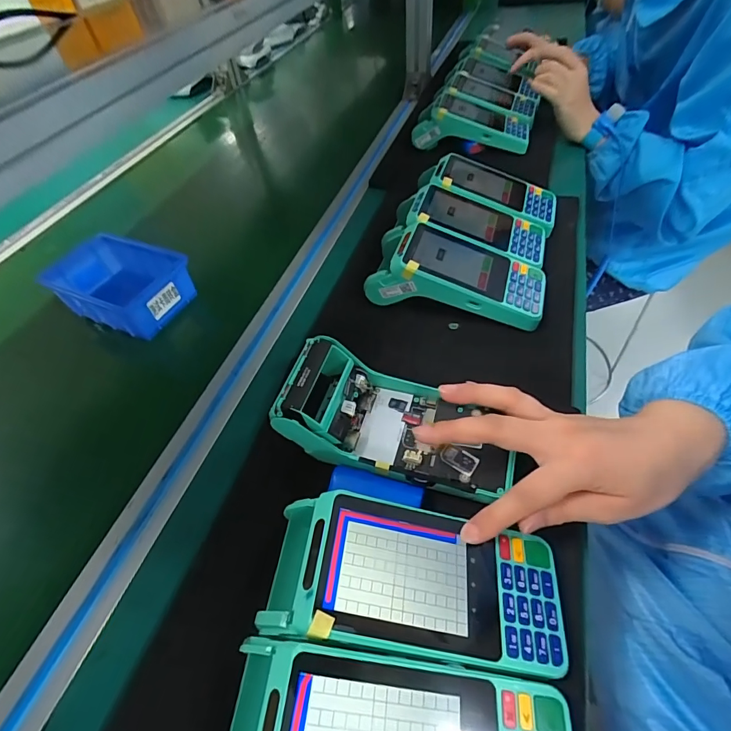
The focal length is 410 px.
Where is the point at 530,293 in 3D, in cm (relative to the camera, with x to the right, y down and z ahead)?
(15.5, -6.8, 38.6)

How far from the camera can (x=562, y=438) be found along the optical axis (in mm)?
244

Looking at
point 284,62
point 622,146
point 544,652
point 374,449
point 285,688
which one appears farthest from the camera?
point 284,62

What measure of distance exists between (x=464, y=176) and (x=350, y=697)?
0.477 m

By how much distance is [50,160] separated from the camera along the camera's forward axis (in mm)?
751

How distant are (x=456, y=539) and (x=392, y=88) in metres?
0.890

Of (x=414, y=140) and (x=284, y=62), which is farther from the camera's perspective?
(x=284, y=62)

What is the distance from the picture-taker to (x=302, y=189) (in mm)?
1369

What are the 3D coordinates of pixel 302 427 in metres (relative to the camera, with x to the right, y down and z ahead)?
(-0.043, 0.042, 0.278)

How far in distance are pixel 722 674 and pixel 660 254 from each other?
25.14 inches

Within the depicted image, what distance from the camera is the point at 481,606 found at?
227 millimetres

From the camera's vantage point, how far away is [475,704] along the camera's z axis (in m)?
0.200

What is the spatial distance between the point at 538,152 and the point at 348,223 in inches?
11.60

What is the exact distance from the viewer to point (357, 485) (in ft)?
0.948

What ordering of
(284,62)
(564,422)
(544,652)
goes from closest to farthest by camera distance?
(544,652), (564,422), (284,62)

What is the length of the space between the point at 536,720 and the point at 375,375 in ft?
0.734

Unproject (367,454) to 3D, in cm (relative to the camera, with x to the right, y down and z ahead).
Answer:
(0.2, 6.7, 30.9)

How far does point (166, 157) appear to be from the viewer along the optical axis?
893 mm

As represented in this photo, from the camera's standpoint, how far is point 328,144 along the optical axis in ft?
3.759

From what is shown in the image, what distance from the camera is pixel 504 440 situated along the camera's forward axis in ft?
0.820

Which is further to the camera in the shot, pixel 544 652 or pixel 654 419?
pixel 654 419

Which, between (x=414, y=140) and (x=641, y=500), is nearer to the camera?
(x=641, y=500)

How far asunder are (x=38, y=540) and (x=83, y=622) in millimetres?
601
